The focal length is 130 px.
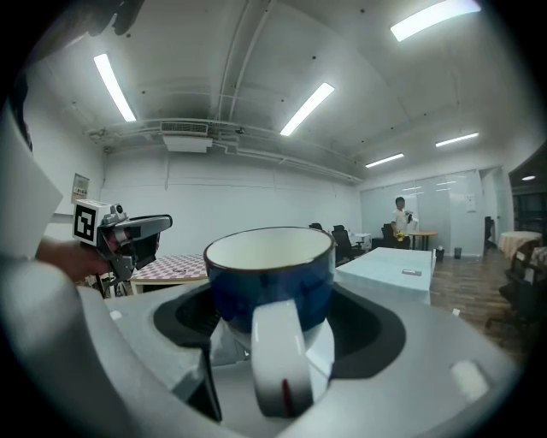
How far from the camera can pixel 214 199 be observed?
113.44 inches

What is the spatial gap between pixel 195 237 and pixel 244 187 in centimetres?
169.8

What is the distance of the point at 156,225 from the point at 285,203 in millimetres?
3560

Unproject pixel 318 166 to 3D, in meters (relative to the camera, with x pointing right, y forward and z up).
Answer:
(1.307, 3.534, 1.499)

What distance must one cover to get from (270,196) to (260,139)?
1.576 metres

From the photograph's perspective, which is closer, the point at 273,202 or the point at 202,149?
the point at 202,149

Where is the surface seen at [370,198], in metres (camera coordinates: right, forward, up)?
(4.030, 4.618, 0.771)

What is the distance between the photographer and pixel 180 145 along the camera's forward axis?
220.7cm

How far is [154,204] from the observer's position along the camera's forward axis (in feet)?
7.519

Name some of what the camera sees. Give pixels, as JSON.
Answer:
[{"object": "round ceramic cup", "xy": [269, 273]}]

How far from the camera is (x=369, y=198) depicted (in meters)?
4.663

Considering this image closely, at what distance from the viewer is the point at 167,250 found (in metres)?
2.389

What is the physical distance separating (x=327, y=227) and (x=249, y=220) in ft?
9.070

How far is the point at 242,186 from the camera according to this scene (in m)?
3.177

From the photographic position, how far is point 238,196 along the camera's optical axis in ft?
10.281

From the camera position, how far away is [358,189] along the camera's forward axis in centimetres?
511.0

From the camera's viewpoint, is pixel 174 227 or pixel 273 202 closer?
pixel 174 227
